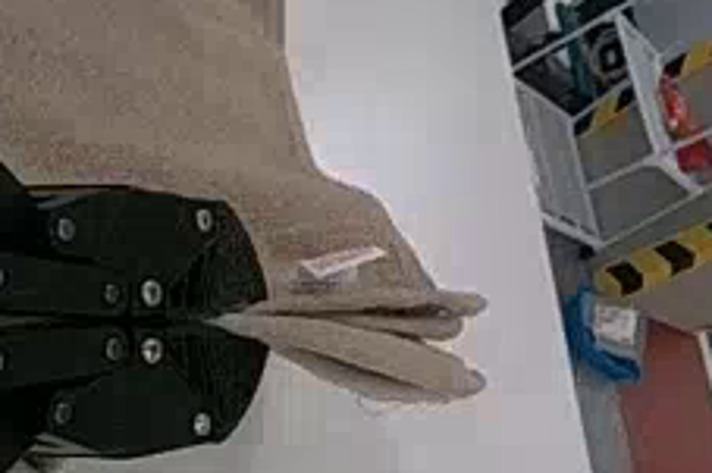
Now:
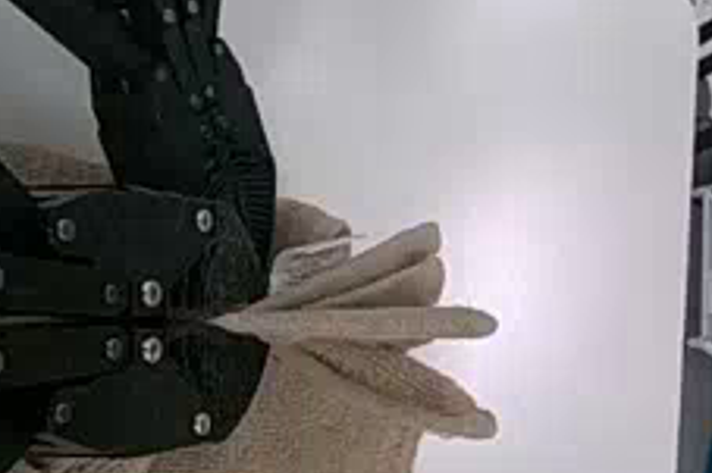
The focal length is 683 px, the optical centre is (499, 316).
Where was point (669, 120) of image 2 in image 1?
out of view
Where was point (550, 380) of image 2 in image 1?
[403, 86]
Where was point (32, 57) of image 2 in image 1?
out of view
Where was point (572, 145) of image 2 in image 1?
out of view
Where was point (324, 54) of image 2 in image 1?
out of view
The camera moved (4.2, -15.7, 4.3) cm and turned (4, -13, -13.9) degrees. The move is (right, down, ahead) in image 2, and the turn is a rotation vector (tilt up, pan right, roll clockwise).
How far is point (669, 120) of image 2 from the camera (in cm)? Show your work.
In image 1: out of view, so can't triangulate
Depth by eye: about 57.9 cm
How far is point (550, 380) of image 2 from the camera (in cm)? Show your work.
In image 1: (403, 86)
Lens distortion: small
Corrected for the turn = (403, 86) rotated by (-4, 13, 13.9) degrees = (609, 140)
Shift in y = 140 - 380 = -240 px
Pixels from centre = 140 - 316 = -176 px
Depth = (focal length * move down - pixels from centre * move ahead) / shift = (683 * (-15.7) - (-176) * 4.3) / (-240) = (-10723.1 - (-756.8)) / (-240) = -9966.3 / (-240) = 41.5 cm
